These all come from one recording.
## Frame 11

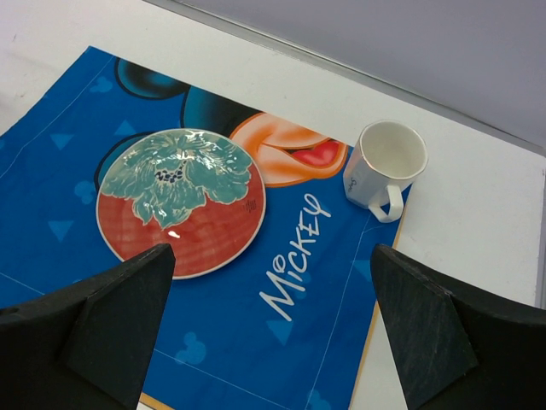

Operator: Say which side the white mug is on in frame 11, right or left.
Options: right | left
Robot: right
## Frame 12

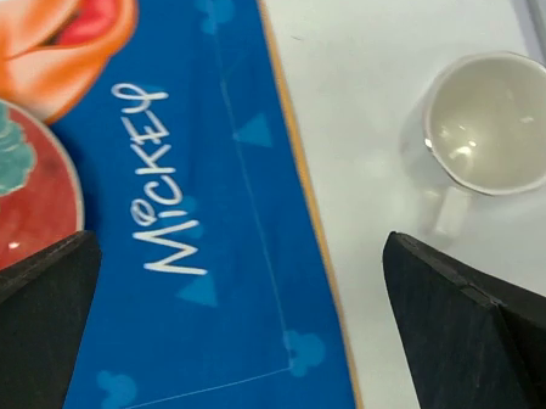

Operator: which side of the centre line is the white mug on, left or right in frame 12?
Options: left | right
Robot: right
